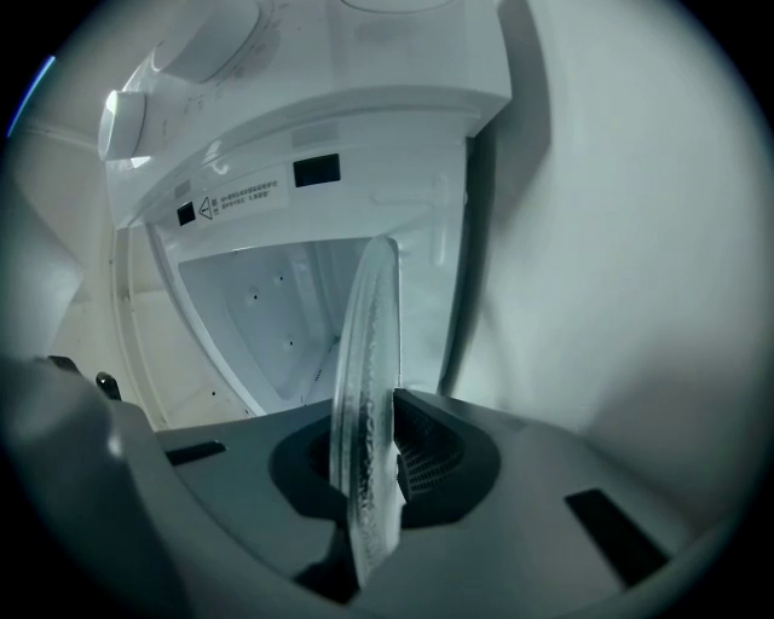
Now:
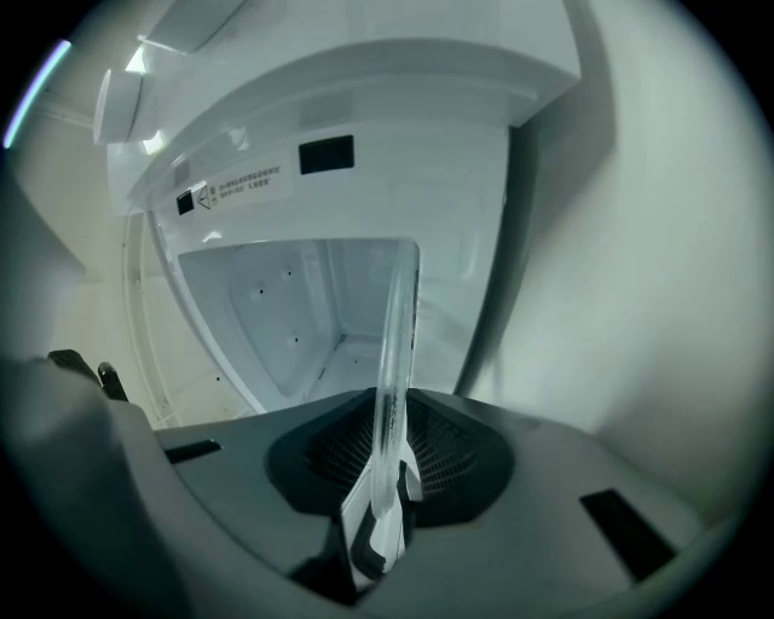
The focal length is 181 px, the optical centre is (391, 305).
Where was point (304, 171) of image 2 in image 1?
[298, 184]
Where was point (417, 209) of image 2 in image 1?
[394, 213]
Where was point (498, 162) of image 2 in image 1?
[459, 169]
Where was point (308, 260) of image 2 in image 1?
[299, 266]
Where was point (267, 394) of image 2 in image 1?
[267, 397]
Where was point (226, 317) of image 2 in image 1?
[224, 322]
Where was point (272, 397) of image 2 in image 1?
[272, 400]
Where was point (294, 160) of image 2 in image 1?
[289, 175]
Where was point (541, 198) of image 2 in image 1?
[500, 196]
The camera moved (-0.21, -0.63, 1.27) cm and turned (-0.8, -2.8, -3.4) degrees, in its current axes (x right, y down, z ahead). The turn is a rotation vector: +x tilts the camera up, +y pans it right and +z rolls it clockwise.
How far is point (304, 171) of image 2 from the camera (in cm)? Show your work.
In image 1: (298, 184)
Lens distortion: too large to triangulate
Depth: about 5.4 cm
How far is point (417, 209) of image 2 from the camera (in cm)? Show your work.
In image 1: (394, 213)
Lens distortion: small
Corrected for the turn = (394, 213) rotated by (0.8, 2.8, 3.4) degrees = (408, 210)
Parallax in x = 408 - 417 = -9 px, too small to triangulate
Depth: about 5.8 cm
